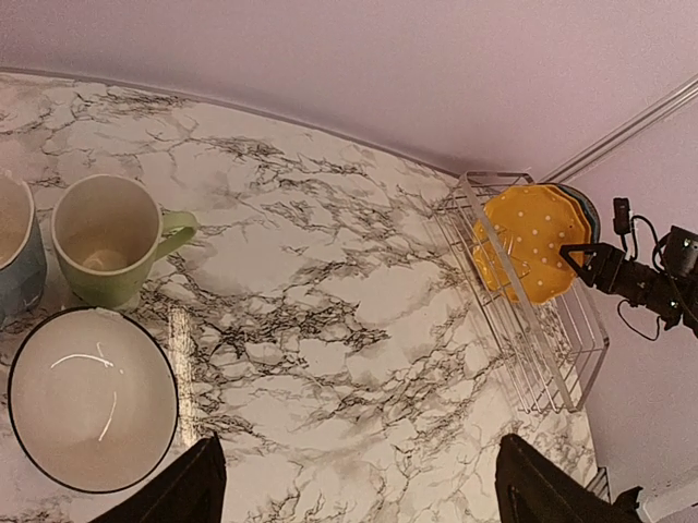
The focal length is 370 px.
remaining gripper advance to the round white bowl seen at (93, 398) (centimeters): 9.7
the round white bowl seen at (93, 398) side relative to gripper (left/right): left
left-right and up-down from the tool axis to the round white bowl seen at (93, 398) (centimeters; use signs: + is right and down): [-20.3, 9.5]
